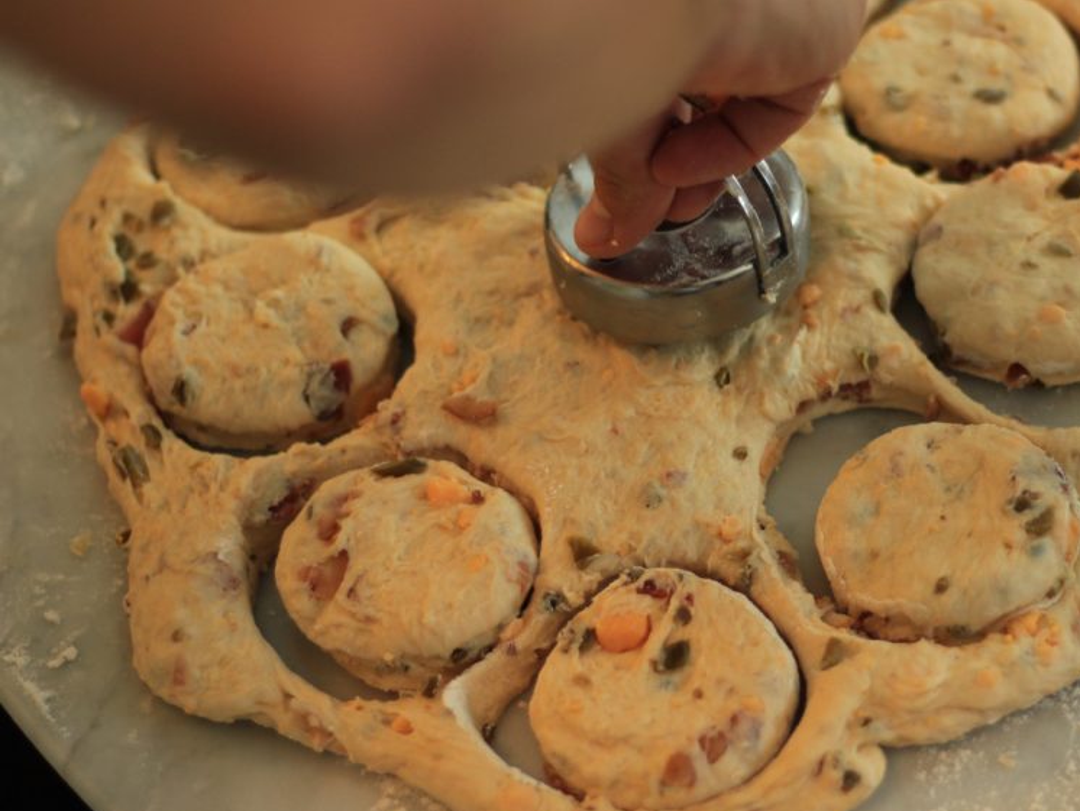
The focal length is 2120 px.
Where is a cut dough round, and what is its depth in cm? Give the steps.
Pixel: (665, 691)
Edges: (537, 733), (789, 652)
Size in pixels = sqrt((789 - 537)^2 + (733 - 652)^2) = 265 px
True size: about 6.5 cm
Depth = focal length * true size / size in pixels = 2120 * 6.5 / 265 = 52.0 cm
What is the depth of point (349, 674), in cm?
54.7
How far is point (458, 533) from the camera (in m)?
0.542
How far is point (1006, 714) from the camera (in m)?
0.529
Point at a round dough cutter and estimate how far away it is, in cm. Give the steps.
Pixel: (685, 258)
Edges: (555, 281), (807, 238)
Size in pixels = sqrt((807 - 555)^2 + (281 - 238)^2) = 256 px
True size: about 6.7 cm
Depth = focal length * true size / size in pixels = 2120 * 6.7 / 256 = 55.5 cm
